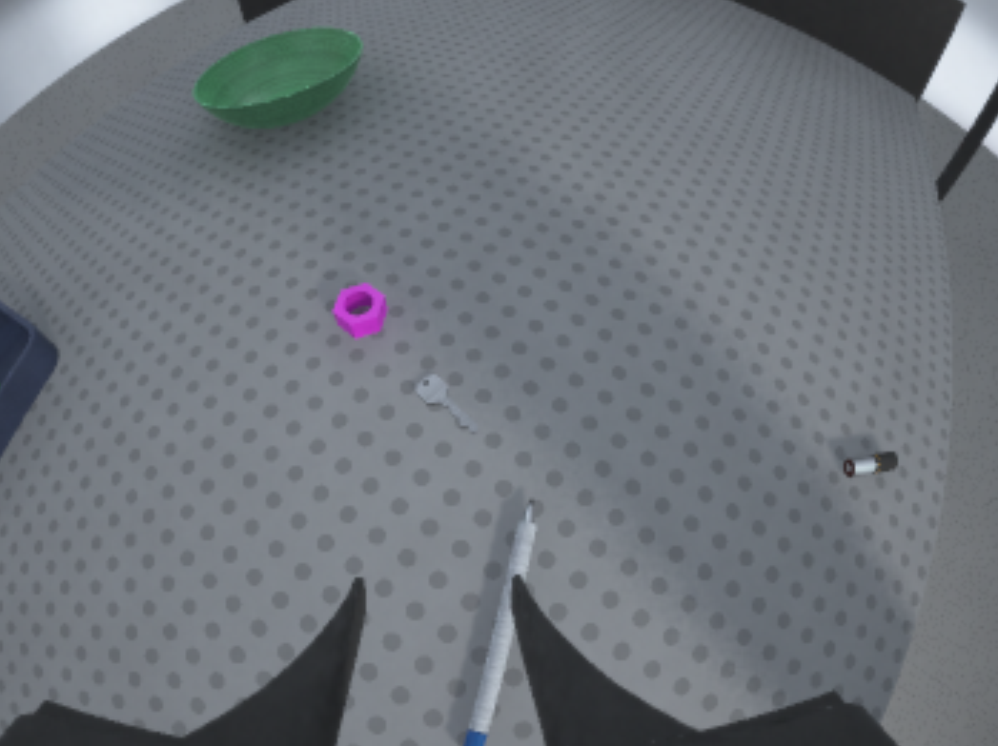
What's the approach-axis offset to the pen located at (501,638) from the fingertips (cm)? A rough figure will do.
Estimated 11 cm.
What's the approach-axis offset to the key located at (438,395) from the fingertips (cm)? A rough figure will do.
Estimated 21 cm.
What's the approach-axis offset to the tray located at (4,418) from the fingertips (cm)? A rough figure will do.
Estimated 21 cm.
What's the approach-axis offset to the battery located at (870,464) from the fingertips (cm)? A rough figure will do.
Estimated 15 cm.
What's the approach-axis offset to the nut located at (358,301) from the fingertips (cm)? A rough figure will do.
Estimated 26 cm.
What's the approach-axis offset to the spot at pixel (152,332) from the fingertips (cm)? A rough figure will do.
Estimated 27 cm.
